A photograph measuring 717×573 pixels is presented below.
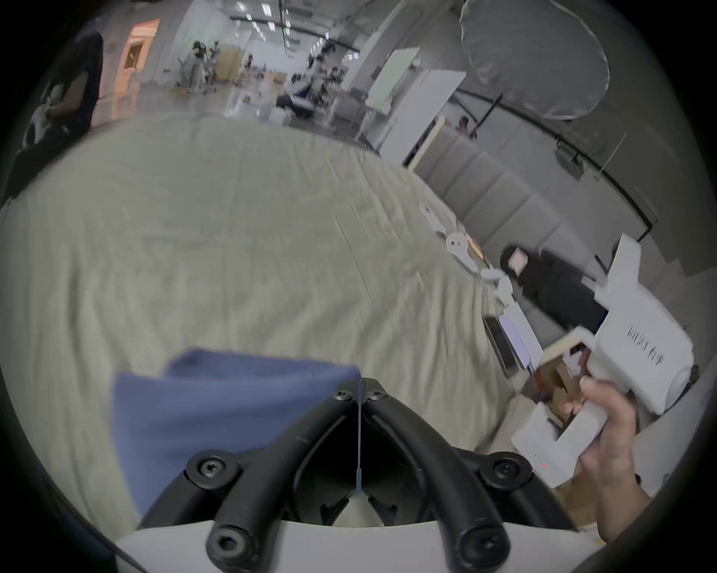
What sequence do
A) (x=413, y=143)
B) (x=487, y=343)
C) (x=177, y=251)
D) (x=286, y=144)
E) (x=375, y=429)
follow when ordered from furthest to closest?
(x=413, y=143) → (x=286, y=144) → (x=487, y=343) → (x=177, y=251) → (x=375, y=429)

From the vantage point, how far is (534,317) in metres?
0.58

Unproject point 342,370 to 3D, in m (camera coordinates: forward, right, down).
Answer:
(0.228, -0.018, 0.093)

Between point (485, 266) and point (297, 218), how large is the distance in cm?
72.1

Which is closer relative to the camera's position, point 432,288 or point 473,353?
point 473,353

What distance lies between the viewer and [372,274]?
0.37 metres

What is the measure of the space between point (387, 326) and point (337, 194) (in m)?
0.35

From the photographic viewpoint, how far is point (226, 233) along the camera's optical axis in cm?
26.4

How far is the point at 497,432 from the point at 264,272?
48.4 centimetres

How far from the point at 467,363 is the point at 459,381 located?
0.172ft

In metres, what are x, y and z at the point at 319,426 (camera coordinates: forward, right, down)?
(0.068, -0.014, 0.052)

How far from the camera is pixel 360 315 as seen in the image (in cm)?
30.3

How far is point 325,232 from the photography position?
379 mm

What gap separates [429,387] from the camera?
282mm

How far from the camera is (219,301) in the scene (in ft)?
0.68

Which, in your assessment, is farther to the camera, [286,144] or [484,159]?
[484,159]

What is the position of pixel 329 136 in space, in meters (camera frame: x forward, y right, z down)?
(2.883, -0.472, -2.460)

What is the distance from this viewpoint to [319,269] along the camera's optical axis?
0.32 m

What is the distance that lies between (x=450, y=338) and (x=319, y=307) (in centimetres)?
25.6

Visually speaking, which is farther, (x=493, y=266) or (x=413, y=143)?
(x=413, y=143)

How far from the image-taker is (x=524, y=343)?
0.52 meters

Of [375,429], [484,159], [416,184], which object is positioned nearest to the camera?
[375,429]

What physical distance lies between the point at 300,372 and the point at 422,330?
0.22 metres
